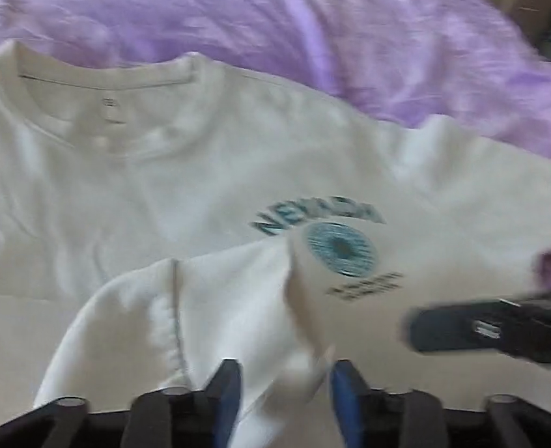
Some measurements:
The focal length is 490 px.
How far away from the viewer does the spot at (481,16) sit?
Approximately 32.5 inches.
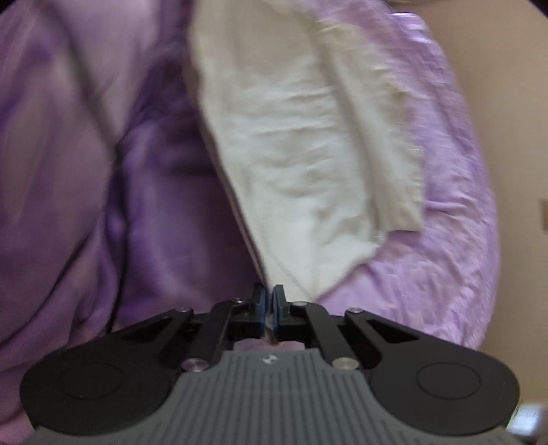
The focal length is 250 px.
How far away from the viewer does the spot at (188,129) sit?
Approximately 8.2 inches.
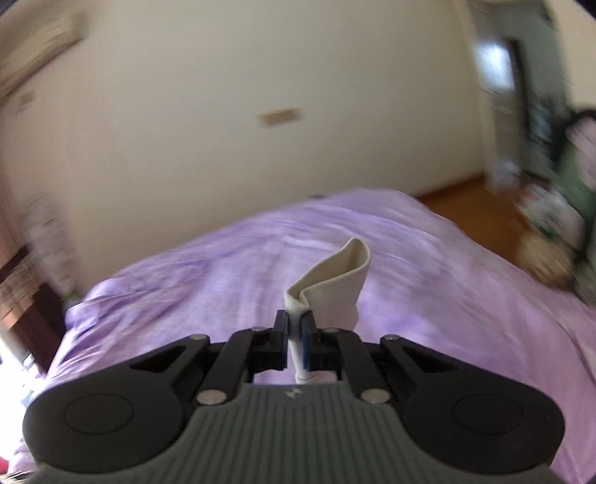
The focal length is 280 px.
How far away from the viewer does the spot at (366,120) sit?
Approximately 73.3 inches.
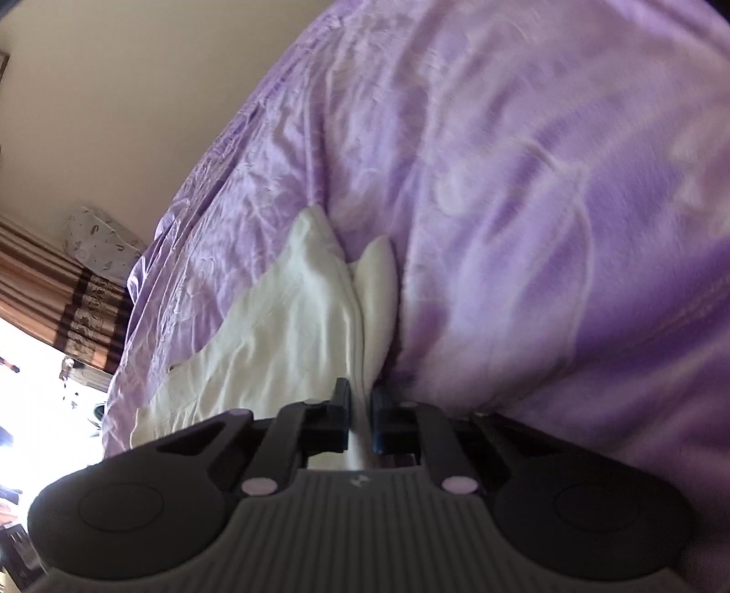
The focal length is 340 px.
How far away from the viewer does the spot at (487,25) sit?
Approximately 7.0 inches.
